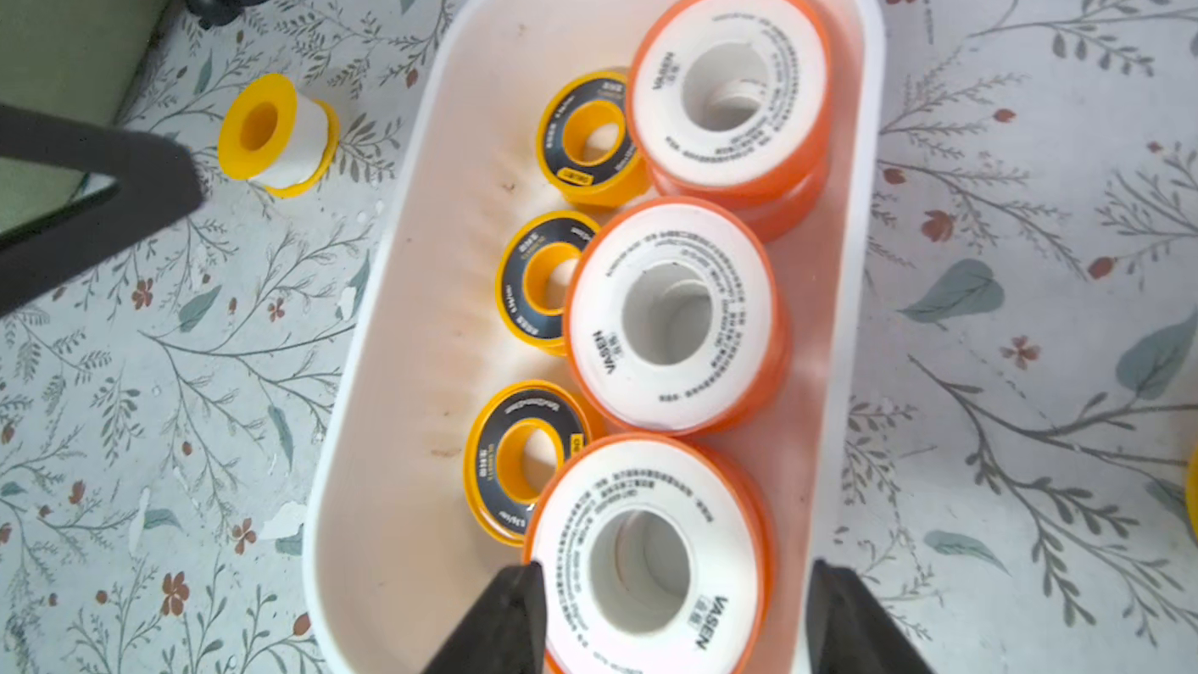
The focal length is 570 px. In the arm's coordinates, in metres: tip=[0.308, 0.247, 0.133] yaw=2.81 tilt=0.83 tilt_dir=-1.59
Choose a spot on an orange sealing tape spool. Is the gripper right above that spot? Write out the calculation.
Orange sealing tape spool: at (688, 531)
Spot straight below the gripper: (754, 554)
Offset right in the picture: about -0.019 m
Offset up in the picture: about 0.005 m
Picture right, in the arm's axes = (cos(yaw), sin(yaw)) = (cos(2.81), sin(2.81)) = (-0.946, 0.326)
Picture up, in the arm's axes = (-sin(yaw), cos(yaw)) = (-0.326, -0.946)
Move = offset right * picture right + offset up * picture up = -0.019 * (-0.946, 0.326) + 0.005 * (-0.326, -0.946) = (0.016, -0.011) m
Goal = tip + move = (0.308, 0.247) + (0.016, -0.011) = (0.324, 0.236) m
Length of the move = sqrt(0.016^2 + (-0.011)^2) = 0.019 m
Lined up (within 0.02 m)? 0.019 < 0.02, so yes
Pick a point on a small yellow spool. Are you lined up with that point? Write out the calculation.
Small yellow spool: at (281, 128)
Spot straight below the gripper: (754, 554)
Offset right in the picture: about -0.250 m
Offset up in the picture: about 0.180 m
Picture right, in the arm's axes = (cos(yaw), sin(yaw)) = (cos(2.81), sin(2.81)) = (-0.946, 0.326)
Picture up, in the arm's axes = (-sin(yaw), cos(yaw)) = (-0.326, -0.946)
Move = offset right * picture right + offset up * picture up = -0.250 * (-0.946, 0.326) + 0.180 * (-0.326, -0.946) = (0.178, -0.252) m
Goal = tip + move = (0.308, 0.247) + (0.178, -0.252) = (0.486, -0.005) m
Length of the move = sqrt(0.178^2 + (-0.252)^2) = 0.309 m
Lined up (within 0.02 m)? 0.309 >= 0.02, so no
